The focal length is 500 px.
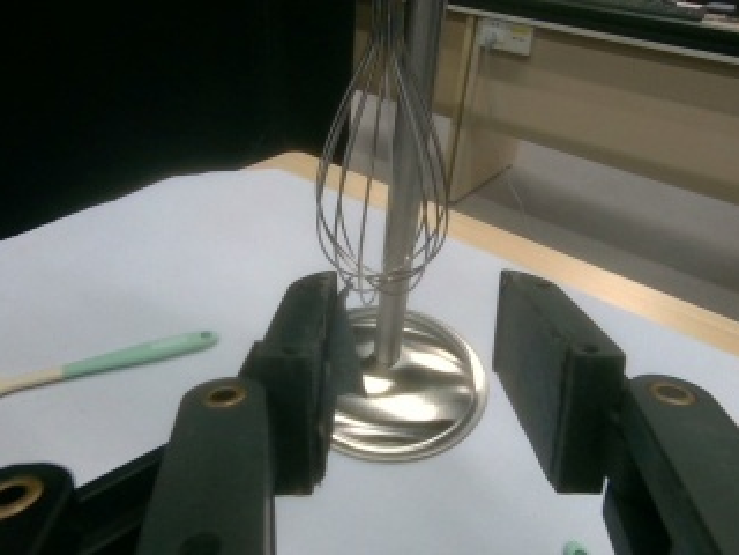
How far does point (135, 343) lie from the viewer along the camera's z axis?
14.81 inches

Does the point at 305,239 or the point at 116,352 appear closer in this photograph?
the point at 116,352

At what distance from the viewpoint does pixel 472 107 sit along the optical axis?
1.82 metres

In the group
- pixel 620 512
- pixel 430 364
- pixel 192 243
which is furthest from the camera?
pixel 192 243

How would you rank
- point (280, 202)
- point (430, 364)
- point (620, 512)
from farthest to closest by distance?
point (280, 202)
point (430, 364)
point (620, 512)

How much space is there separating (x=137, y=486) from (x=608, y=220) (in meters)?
2.24

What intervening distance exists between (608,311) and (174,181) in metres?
0.48

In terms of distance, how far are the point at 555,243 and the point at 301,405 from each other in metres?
1.93

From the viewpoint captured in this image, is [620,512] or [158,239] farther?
[158,239]

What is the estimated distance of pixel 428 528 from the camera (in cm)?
27.7

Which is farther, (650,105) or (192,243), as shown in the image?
(650,105)

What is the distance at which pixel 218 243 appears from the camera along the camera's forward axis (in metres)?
0.49

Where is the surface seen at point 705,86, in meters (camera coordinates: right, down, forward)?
(0.929, -0.527, 1.371)

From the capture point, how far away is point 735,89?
1.33 m

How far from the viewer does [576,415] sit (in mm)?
74

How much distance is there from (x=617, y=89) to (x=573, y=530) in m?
1.55

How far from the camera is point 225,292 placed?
43.2 centimetres

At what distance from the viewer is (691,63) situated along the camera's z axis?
136.7 centimetres

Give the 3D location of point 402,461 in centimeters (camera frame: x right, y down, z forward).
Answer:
(2.1, 11.3, 30.9)

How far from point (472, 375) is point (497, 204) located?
1.83 meters

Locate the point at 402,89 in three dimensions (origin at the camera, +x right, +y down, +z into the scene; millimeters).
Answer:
(16, -91, 242)

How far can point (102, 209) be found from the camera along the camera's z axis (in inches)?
20.39

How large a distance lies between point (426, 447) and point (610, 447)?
0.838 ft
